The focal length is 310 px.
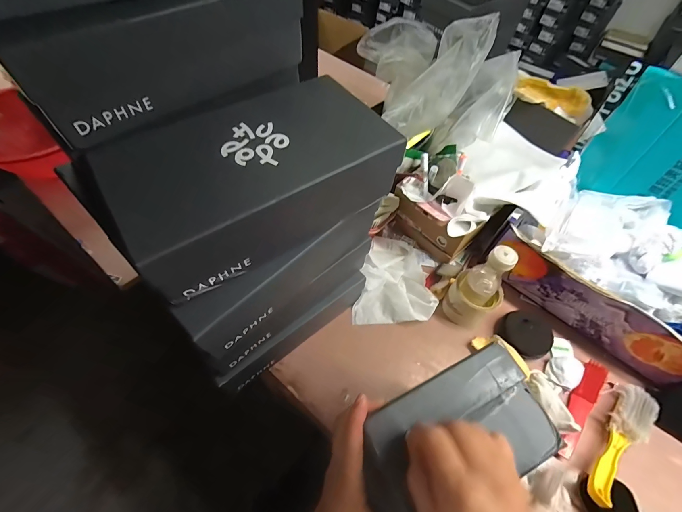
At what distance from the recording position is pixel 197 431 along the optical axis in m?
1.22

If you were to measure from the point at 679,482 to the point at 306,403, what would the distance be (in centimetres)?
62.2

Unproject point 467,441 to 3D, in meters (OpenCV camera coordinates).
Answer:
(0.088, 0.129, 0.218)

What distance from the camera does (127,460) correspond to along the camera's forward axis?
108.5 centimetres

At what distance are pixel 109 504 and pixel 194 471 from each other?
9.93 inches

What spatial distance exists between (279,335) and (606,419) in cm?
57.9

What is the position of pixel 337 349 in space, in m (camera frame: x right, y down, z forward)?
(-0.006, 0.181, 0.606)

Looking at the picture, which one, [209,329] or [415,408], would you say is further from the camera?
[209,329]

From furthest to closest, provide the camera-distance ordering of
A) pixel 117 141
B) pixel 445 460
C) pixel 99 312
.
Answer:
pixel 99 312, pixel 117 141, pixel 445 460

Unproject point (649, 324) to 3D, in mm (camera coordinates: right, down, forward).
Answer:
(507, 113, 517)

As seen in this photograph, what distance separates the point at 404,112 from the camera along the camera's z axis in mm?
674

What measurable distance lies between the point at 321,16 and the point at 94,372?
2.19 meters

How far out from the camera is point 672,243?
0.61 metres

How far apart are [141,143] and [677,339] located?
2.615 ft

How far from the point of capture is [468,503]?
0.19 metres

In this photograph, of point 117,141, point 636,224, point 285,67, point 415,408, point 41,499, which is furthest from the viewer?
point 41,499

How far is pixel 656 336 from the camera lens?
52.1 cm

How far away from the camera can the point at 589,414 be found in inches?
21.49

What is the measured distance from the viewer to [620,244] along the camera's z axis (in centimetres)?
61.8

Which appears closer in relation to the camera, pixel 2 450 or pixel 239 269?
pixel 239 269

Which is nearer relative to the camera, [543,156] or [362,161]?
[362,161]

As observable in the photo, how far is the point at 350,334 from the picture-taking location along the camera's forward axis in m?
0.62

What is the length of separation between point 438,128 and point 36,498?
1573 mm
